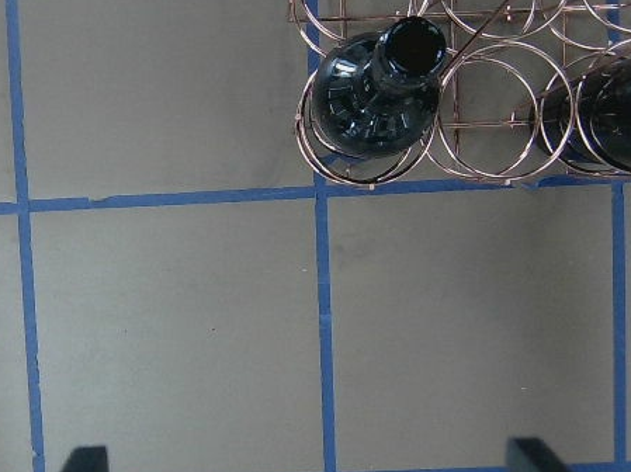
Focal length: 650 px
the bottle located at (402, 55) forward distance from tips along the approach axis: 120 mm
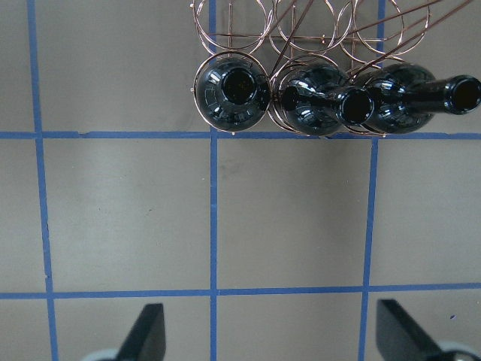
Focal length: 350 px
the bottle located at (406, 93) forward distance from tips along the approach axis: 176 mm
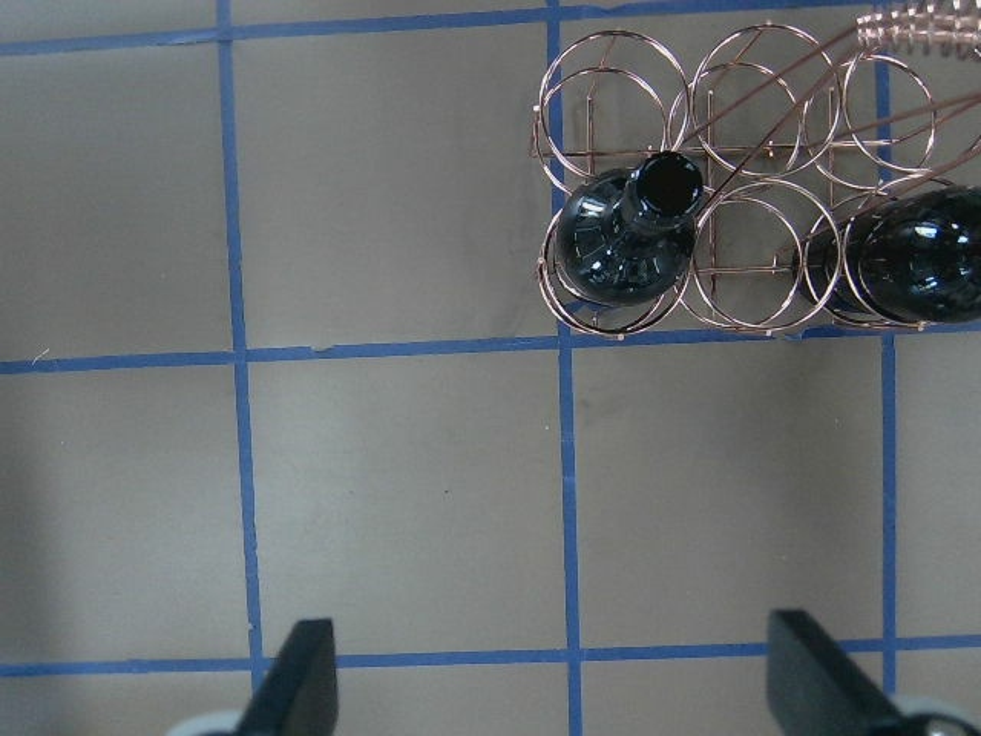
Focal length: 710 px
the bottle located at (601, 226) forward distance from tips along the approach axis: 193 mm
